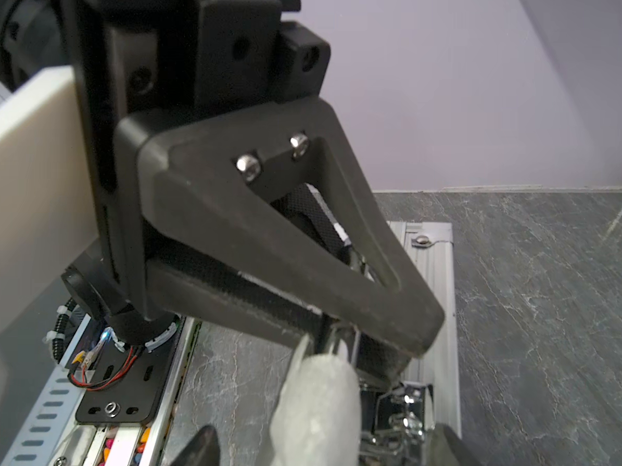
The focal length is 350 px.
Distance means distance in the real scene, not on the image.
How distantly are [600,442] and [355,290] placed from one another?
35.7 centimetres

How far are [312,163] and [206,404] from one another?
301 mm

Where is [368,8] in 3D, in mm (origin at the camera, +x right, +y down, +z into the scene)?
(78, -283, 486)

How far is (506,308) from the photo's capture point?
1.317 feet

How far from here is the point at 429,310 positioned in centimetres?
9.5

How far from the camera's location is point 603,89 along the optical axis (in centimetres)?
53.0

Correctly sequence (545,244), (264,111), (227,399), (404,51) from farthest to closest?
(404,51) → (545,244) → (227,399) → (264,111)

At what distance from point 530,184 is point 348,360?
666mm

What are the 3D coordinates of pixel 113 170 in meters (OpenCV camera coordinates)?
(-0.052, -0.015, 0.095)

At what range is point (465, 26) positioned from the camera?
494mm

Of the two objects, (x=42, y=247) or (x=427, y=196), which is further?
(x=427, y=196)

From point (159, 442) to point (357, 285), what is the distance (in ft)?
1.048

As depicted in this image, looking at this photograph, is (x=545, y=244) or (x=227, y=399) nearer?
(x=227, y=399)

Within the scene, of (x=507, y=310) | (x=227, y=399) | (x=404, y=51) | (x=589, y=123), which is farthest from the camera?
(x=589, y=123)

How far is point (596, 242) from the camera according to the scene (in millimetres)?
476

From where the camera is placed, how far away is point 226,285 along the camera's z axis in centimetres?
10.2

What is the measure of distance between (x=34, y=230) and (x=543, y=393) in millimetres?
406

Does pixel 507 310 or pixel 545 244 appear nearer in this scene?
pixel 507 310

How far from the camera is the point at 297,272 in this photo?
0.279ft

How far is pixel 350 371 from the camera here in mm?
83

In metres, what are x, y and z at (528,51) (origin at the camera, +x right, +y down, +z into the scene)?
(0.313, -0.242, 0.507)

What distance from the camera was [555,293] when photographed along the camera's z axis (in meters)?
0.414
